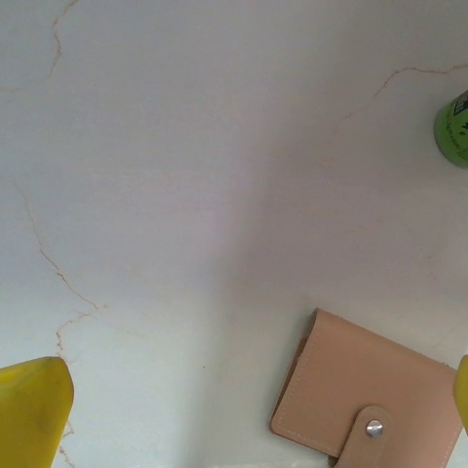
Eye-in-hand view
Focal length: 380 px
**How far in front of the tool tip does the shiny metal snap stud at (374, 428) sit along the approach axis, ignoring sideways offset in cm? Just the number.**
7.3

**Are my fingertips within 6 centimeters of the holder at (367, 400)?**
No.

**sideways and vertical correction to aim the gripper at the shiny metal snap stud at (374, 428) in cm?**
right: 6.3, then down: 11.5

